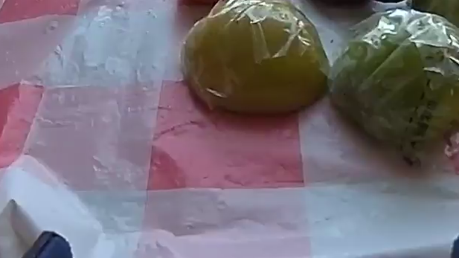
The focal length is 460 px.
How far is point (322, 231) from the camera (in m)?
0.144
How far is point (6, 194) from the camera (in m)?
0.134
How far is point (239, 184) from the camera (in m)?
0.160
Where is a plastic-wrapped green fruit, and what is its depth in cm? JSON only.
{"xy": [254, 56], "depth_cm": 17.3}
